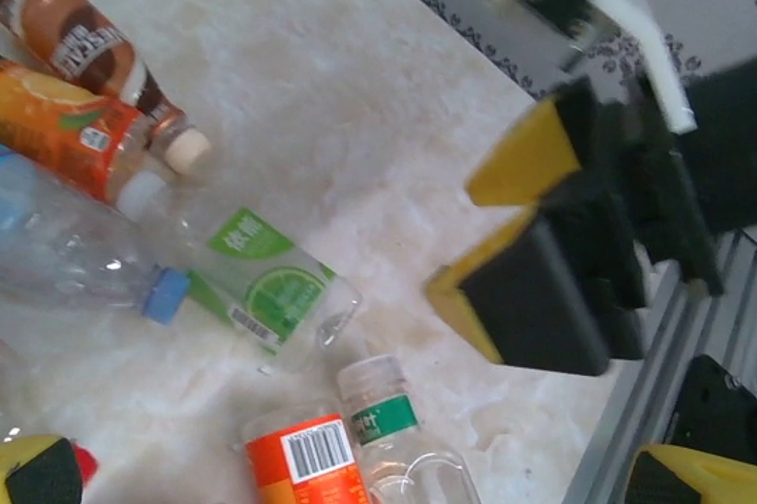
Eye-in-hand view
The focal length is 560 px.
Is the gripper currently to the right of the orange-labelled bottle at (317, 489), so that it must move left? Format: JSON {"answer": true}
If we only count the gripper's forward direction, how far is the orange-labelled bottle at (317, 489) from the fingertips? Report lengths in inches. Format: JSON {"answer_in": 5.1}
